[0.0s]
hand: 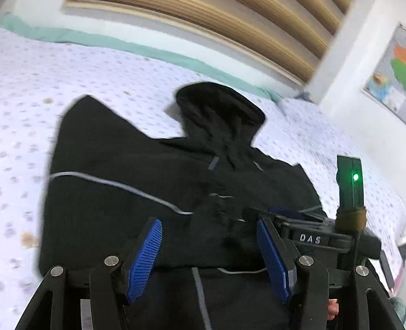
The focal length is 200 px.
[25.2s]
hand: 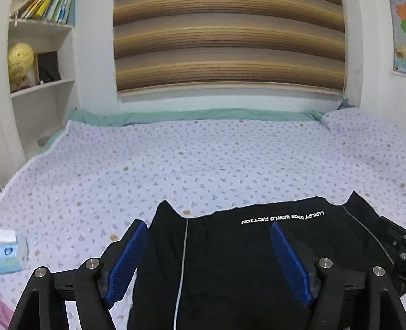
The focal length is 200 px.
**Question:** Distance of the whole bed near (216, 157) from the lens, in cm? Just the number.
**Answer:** 70.9

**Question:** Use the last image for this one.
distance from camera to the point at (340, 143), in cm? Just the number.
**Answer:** 73.4

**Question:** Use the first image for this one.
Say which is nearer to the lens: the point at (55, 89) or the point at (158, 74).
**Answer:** point at (55, 89)

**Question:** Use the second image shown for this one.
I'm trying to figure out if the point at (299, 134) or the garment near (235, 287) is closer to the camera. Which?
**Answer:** garment near (235, 287)

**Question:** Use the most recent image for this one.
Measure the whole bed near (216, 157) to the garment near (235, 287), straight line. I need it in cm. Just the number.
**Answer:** 49.3

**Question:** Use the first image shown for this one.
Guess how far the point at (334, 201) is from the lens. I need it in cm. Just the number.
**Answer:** 56.9

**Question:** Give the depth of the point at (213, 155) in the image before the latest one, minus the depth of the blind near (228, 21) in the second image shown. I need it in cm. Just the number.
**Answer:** -40.4

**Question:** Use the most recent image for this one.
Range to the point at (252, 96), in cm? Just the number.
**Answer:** 101.3

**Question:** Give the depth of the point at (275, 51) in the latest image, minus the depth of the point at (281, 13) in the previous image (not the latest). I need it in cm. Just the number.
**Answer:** 15.5

